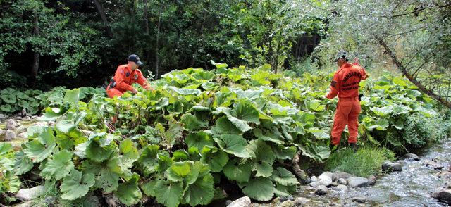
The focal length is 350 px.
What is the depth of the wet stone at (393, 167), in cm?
532.0
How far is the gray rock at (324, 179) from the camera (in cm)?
476.2
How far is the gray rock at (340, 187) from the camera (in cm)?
452.0
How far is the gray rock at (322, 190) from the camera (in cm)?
438.3
